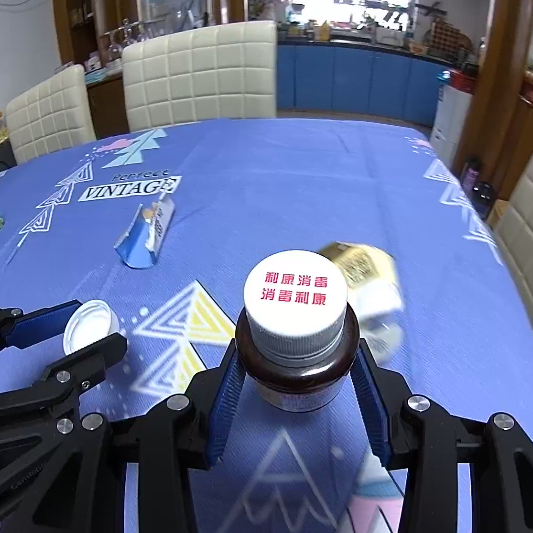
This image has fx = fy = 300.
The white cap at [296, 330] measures 2.7 centimetres across.
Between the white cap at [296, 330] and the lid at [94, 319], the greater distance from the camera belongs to the lid.
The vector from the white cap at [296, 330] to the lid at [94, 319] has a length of 14.1 centimetres.
